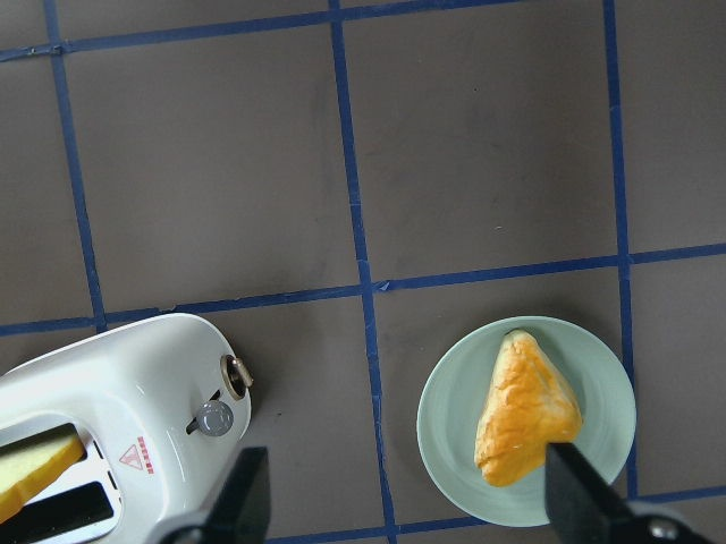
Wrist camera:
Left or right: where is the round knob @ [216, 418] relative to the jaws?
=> Left
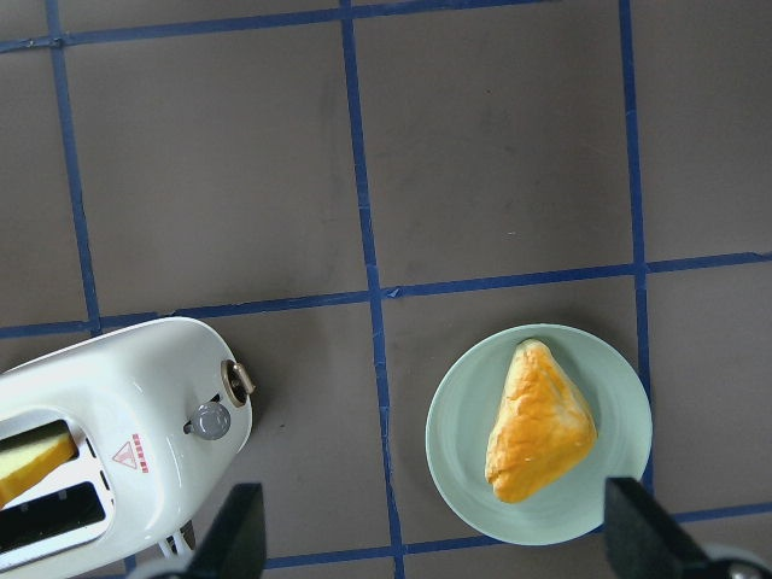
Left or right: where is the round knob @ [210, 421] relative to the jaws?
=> Left
